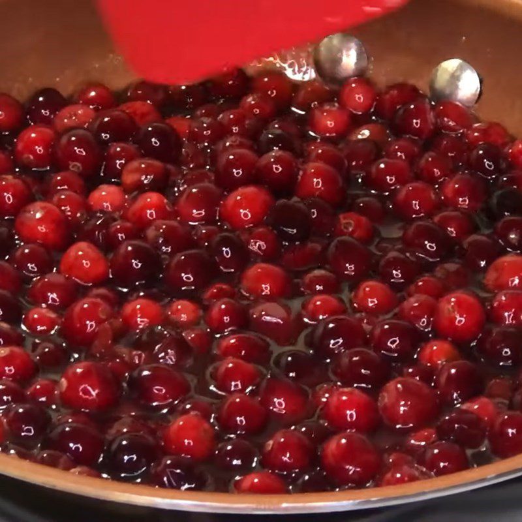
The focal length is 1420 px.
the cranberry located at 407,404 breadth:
1.6 cm
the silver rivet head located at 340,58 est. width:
1.9 cm
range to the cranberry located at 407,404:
37.5 cm
